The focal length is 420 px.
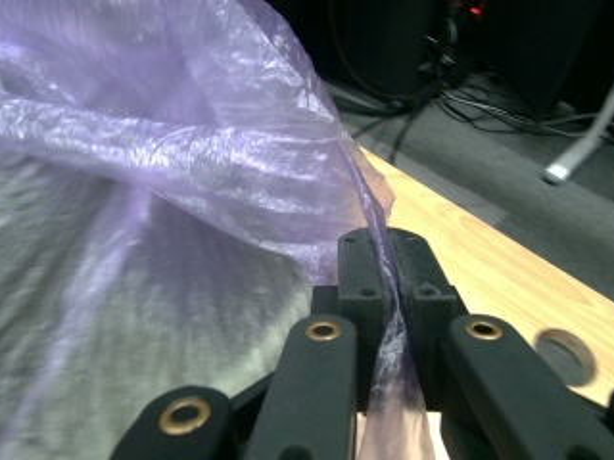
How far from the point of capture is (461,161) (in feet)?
4.977

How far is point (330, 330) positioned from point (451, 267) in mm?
324

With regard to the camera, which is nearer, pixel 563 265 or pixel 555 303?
pixel 555 303

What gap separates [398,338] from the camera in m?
0.077

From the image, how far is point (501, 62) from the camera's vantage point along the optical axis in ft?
5.536

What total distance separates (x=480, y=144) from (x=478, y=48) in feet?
1.760

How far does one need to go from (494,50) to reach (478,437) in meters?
2.006

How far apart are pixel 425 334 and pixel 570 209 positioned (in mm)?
1572

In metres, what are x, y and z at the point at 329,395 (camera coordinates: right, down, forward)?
(0.003, 0.022, 0.054)

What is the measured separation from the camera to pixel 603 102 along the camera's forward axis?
61.68 inches

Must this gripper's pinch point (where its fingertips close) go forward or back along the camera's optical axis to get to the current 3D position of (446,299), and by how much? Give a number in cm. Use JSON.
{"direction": "back", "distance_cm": 3.8}

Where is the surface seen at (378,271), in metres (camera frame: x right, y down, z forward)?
(0.015, 0.008, 0.084)

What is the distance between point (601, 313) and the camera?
33.9cm

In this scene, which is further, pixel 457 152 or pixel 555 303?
pixel 457 152

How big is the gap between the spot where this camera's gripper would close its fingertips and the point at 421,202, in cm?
32.9

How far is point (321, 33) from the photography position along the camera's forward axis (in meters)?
1.496

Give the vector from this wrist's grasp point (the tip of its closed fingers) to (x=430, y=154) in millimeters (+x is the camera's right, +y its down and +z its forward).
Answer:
(451, -293, 1433)

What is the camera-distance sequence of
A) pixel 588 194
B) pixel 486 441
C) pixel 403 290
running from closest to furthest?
1. pixel 486 441
2. pixel 403 290
3. pixel 588 194

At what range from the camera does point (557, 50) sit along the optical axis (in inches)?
53.88

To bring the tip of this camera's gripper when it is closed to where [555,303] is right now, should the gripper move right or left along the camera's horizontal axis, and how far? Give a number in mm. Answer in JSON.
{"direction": "right", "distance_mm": 198}

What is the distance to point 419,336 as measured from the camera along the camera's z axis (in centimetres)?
7.4

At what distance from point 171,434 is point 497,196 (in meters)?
1.520

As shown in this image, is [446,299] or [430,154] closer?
[446,299]

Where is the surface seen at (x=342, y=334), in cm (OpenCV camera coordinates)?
(0.6, 1.7, 6.6)

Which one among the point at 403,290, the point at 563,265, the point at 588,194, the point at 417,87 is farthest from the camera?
the point at 417,87

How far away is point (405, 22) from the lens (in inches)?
54.87

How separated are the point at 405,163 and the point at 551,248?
56.4cm
